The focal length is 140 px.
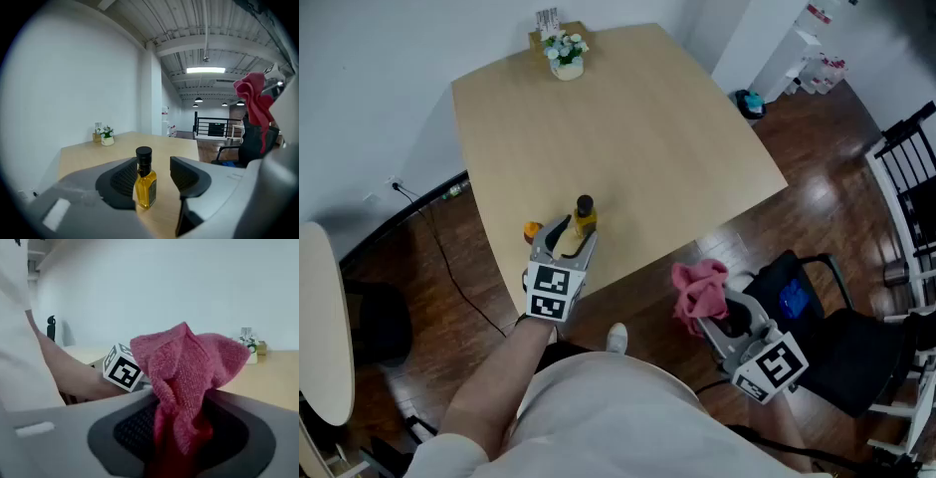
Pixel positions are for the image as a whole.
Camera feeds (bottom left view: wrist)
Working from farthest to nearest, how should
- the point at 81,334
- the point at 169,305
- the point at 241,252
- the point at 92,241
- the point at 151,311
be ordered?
the point at 81,334 > the point at 92,241 > the point at 151,311 > the point at 169,305 > the point at 241,252

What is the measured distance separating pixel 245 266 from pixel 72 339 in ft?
9.045

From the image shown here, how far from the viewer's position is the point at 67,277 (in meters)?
2.048

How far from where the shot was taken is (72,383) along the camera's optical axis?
1.146 ft

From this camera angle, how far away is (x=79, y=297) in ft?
6.450

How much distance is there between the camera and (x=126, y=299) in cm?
145.7

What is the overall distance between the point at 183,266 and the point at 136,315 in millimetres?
714

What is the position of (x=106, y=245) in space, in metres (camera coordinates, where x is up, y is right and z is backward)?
(1.384, -0.644, -1.381)

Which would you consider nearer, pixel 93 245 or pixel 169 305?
pixel 169 305

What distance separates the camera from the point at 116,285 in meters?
1.468

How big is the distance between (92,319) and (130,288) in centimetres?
83.5

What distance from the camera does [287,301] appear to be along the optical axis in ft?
2.040

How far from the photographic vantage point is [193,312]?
3.546 ft

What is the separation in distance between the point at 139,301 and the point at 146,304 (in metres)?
0.098

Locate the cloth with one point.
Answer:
(188,372)

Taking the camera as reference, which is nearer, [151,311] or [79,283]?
[151,311]

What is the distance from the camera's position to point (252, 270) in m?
0.682

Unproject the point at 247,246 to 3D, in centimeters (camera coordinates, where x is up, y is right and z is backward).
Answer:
(82.8, 71.3, -62.5)
